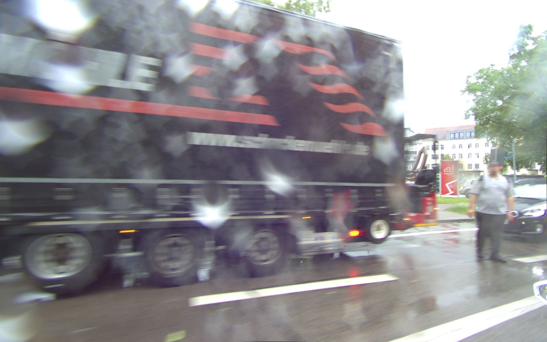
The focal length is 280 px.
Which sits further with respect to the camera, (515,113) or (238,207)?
(515,113)

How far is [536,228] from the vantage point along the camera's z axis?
23.1 ft

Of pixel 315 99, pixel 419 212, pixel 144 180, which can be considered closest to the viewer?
pixel 144 180

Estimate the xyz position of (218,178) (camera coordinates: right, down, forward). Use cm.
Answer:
(-81, 8, 402)

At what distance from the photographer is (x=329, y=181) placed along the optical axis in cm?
469

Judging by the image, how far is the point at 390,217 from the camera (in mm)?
6011

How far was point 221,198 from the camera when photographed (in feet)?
13.1

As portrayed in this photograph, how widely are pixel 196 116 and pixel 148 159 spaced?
85 centimetres

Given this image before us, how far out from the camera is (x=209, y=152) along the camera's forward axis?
3986 mm

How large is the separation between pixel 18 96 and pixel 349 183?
15.2ft

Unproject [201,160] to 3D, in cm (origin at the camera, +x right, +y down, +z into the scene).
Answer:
(-104, -17, 392)

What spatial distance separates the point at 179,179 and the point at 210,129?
2.54 feet

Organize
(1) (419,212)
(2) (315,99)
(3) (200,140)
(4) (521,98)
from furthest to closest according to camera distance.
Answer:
1. (4) (521,98)
2. (1) (419,212)
3. (2) (315,99)
4. (3) (200,140)

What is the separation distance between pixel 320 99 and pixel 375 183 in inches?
69.7

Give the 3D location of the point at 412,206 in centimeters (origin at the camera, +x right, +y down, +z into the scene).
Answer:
(290, 68, 593)

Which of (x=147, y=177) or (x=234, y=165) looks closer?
(x=147, y=177)

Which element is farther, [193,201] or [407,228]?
[407,228]

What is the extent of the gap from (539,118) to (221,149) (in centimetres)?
1722

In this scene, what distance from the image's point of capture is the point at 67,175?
10.9ft

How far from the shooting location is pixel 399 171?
17.0 ft

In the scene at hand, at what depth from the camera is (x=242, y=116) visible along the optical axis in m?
4.12

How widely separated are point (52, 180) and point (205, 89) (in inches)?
82.5

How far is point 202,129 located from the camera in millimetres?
3945
